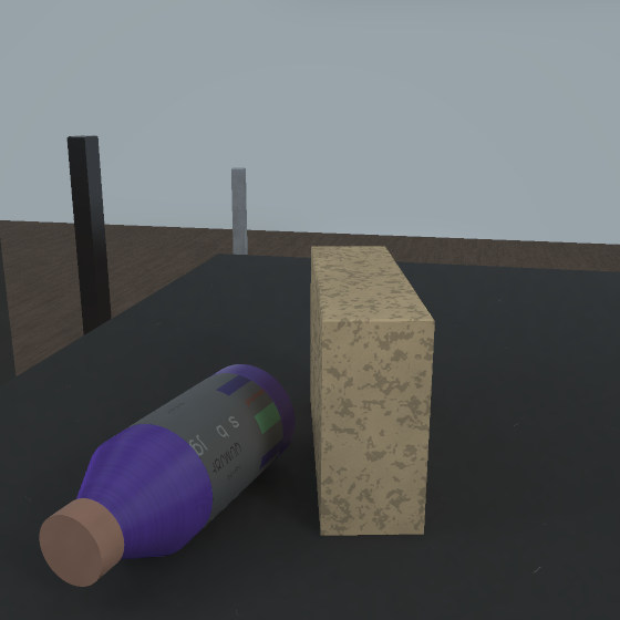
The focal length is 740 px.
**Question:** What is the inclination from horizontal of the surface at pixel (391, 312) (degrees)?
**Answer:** 0°.

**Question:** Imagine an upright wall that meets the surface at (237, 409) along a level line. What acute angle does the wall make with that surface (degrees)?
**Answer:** 52°.

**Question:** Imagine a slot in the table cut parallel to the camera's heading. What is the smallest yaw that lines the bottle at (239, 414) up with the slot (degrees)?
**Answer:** 24°.

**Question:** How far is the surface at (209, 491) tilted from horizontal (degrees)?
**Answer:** 83°.

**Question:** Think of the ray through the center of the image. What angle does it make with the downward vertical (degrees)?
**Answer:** 74°.

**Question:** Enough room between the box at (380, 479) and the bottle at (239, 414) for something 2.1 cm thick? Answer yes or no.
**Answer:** No.

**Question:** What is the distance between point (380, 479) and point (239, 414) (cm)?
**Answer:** 7.3 cm.

